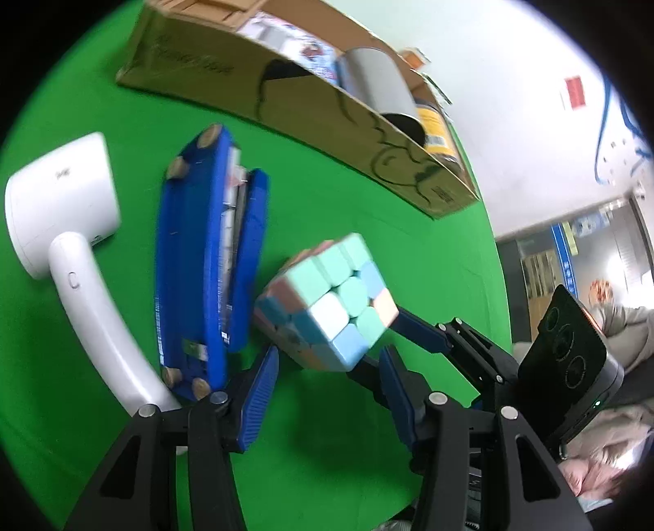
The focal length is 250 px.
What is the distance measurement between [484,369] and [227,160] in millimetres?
211

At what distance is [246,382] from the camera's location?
0.297 ft

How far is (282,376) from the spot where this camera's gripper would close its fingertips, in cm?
4.7

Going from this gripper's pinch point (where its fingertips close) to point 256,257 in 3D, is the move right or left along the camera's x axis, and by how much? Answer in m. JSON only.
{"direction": "left", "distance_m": 0.040}

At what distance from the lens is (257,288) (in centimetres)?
15.5

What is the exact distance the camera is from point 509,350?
540 millimetres

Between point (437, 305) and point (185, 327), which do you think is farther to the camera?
point (437, 305)

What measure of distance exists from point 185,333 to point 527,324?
2.57 meters

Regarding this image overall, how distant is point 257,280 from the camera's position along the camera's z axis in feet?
0.51

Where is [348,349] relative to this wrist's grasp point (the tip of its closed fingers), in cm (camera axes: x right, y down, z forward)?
(1.0, -0.2, -1.1)

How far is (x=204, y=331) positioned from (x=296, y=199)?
0.14 meters

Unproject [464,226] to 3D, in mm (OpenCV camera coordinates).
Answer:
(280, -115, 457)

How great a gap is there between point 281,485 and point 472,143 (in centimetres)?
150.2

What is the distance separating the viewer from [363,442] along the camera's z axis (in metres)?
0.18

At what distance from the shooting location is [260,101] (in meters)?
0.15

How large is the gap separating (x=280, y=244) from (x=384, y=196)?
0.521 feet

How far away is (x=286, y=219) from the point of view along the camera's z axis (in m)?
0.18

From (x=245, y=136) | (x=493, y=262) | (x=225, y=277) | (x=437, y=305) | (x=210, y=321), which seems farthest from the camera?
(x=493, y=262)

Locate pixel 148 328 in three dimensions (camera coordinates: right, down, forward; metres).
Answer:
(-0.096, 0.025, 0.108)

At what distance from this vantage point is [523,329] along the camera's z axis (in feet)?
5.91

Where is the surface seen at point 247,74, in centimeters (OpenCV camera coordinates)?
(-5.7, -14.5, 12.5)

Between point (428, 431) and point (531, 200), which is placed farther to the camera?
point (531, 200)

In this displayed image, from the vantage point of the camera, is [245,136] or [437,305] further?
[437,305]

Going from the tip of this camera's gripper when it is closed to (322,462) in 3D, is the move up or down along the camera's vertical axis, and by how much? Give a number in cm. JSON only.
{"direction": "down", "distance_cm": 10.3}

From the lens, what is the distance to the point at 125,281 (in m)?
0.10

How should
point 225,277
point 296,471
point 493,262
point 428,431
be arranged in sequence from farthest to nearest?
point 493,262
point 296,471
point 225,277
point 428,431

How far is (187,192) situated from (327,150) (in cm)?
15.2
